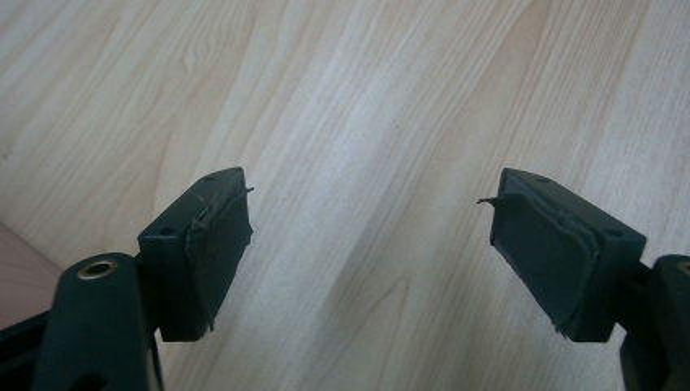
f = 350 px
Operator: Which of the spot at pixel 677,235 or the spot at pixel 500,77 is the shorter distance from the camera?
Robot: the spot at pixel 677,235
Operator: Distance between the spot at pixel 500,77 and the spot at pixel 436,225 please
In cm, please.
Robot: 7.0 cm
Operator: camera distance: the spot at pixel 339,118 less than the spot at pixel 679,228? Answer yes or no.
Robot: no
